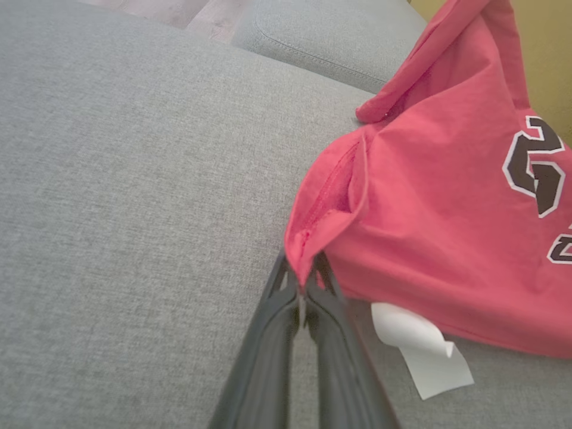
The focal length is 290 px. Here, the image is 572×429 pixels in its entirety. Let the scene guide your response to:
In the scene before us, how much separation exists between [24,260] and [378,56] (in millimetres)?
567

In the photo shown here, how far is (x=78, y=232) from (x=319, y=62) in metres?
0.462

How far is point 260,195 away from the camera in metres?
0.173

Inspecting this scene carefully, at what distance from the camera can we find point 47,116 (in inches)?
6.81

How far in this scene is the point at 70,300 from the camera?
0.377 feet

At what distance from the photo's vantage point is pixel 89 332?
0.110m

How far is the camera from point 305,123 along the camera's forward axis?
0.237m

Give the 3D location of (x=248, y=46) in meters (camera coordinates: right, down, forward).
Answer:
(-0.062, -0.280, 0.497)

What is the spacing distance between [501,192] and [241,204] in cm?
16.8

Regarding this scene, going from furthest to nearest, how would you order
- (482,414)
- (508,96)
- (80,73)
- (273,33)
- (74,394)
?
(273,33) → (80,73) → (508,96) → (482,414) → (74,394)

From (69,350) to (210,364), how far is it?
51mm

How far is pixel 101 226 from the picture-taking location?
137mm

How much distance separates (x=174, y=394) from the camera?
0.346 ft

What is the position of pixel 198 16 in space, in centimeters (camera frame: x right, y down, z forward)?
(-38.3, -87.0, 131.2)

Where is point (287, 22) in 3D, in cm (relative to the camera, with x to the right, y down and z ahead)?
(0.3, -32.6, 50.2)

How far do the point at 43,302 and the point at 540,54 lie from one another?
0.868m

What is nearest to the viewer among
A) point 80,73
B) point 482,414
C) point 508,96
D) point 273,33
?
point 482,414

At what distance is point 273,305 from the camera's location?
0.075 meters

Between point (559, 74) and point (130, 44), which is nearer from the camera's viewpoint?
point (130, 44)

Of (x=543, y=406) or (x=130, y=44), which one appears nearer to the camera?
(x=543, y=406)

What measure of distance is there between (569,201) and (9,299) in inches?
12.85

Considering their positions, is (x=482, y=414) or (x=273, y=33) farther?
(x=273, y=33)

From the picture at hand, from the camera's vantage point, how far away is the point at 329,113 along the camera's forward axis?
0.859 feet
